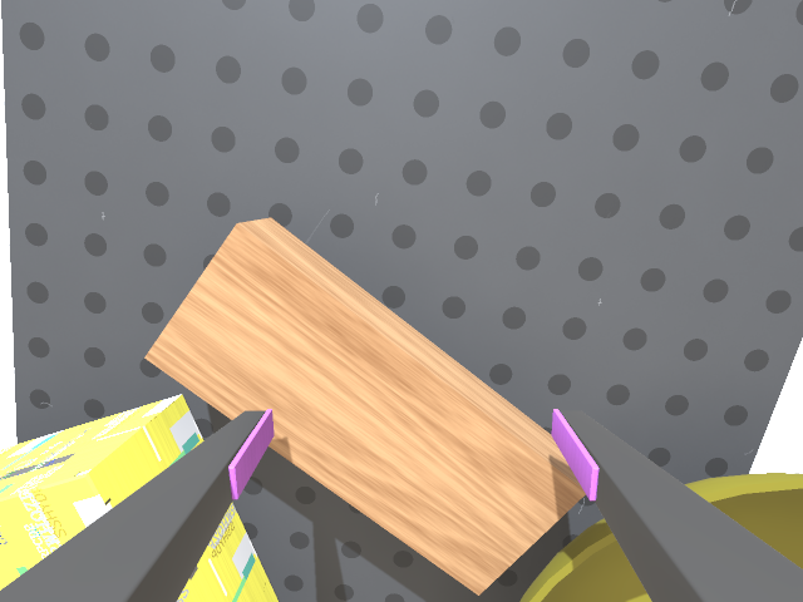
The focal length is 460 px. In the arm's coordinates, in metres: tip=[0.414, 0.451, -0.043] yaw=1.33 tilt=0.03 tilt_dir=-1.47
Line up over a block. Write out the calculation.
Block: pixel (366, 404)
Going straight down, the gripper lands at: (412, 412)
Error right in the picture ~ -0.015 m
Error up in the picture ~ 0.002 m
Picture right, in the arm's axes = (cos(yaw), sin(yaw)) = (cos(1.33), sin(1.33)) = (0.238, 0.971)
Picture up, in the arm's axes = (-sin(yaw), cos(yaw)) = (-0.971, 0.238)
Move = error right * picture right + error up * picture up = -0.015 * (0.238, 0.971) + 0.002 * (-0.971, 0.238) = (-0.006, -0.014) m
Target = tip + move = (0.414, 0.451) + (-0.006, -0.014) = (0.408, 0.437) m
Length of the move = sqrt((-0.006)**2 + (-0.014)**2) = 0.015 m
Lined up to begin with (within 0.02 m)? 0.015 < 0.02, so yes
